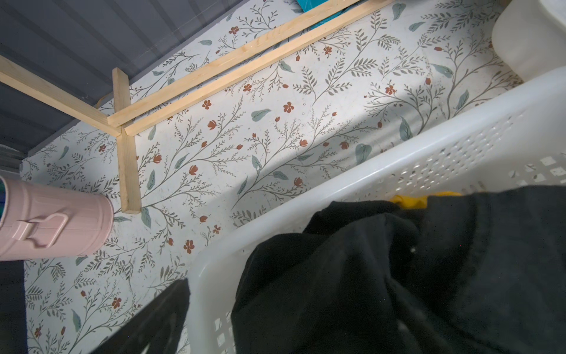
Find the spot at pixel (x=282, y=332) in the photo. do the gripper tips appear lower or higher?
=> higher
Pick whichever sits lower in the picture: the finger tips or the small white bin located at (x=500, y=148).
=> the finger tips
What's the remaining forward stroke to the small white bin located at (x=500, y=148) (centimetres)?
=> 11.4
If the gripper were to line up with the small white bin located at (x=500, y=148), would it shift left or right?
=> right
